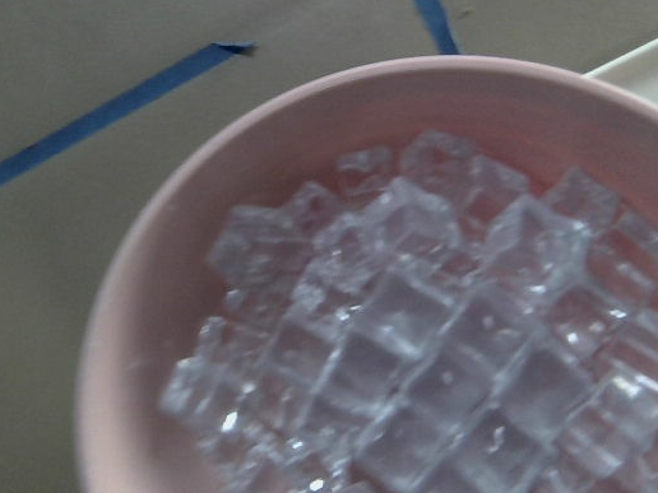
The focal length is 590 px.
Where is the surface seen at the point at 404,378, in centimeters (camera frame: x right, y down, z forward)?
(2.4, 4.2, 18.7)

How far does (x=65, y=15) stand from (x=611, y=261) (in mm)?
256

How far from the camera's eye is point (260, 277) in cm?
20.0

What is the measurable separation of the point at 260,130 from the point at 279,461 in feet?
0.367

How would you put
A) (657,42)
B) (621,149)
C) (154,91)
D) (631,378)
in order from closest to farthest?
(621,149)
(631,378)
(657,42)
(154,91)

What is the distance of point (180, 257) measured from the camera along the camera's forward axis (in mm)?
183

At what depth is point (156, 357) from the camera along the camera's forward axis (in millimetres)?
194

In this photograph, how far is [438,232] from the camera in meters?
0.187

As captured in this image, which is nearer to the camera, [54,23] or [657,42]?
[657,42]

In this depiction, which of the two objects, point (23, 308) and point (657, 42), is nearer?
point (657, 42)

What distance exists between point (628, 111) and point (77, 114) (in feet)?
0.760

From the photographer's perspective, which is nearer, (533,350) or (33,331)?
(533,350)

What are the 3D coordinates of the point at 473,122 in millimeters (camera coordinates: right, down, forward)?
(44, -38, 181)

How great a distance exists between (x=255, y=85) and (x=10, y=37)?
0.124m

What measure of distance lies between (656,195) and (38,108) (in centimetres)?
25.9

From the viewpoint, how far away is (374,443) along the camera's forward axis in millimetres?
190

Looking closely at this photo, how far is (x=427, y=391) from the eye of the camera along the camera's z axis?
18.6cm

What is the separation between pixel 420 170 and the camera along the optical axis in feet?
0.639

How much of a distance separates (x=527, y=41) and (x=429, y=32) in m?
0.041

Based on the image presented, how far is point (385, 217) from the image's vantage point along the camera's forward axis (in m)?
0.190

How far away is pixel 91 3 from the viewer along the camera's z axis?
272 mm

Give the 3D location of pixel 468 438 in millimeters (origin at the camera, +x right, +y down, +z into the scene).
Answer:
(44, 60, 186)

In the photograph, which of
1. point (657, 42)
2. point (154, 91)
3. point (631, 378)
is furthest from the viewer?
point (154, 91)
